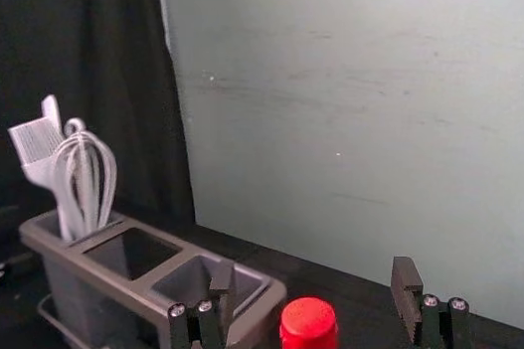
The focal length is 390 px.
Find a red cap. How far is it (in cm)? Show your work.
Pixel: (307, 325)
Opposite edges: (281, 326), (335, 323)
Size in pixels = √((335 - 281)² + (326 - 323)²) = 54 px
True size ≈ 2.8 cm
Distance = focal length × true size / size in pixels = 390 × 2.8 / 54 = 20.2 cm
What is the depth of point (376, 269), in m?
0.842
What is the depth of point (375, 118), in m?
0.746
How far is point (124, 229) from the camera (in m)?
0.316
